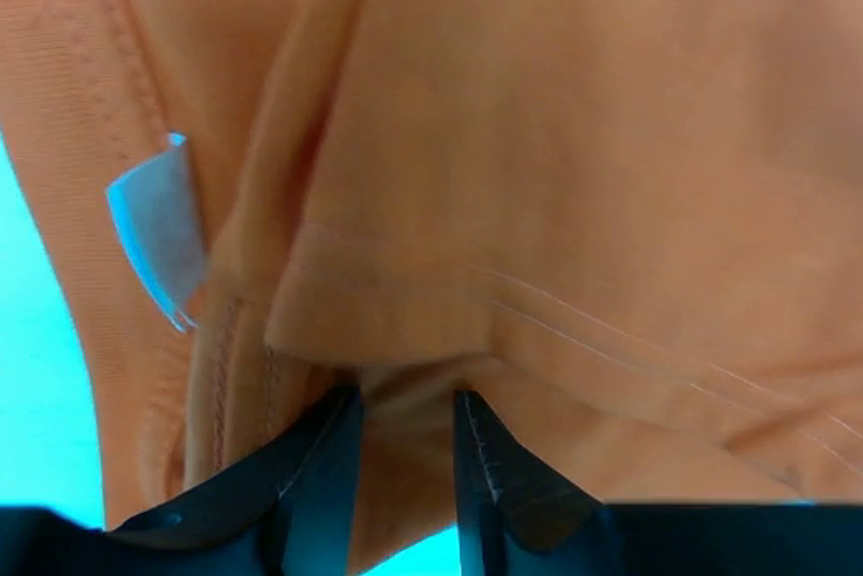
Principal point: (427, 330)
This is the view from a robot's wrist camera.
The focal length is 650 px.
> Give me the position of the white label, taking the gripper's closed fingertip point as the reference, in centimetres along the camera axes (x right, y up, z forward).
[-4.5, 3.5, -2.9]
